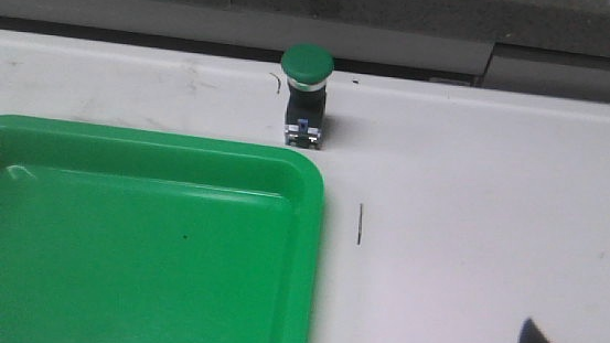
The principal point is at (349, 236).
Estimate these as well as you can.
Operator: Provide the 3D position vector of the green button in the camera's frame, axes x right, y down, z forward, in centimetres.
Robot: (-3.1, -12.4, 39.2)
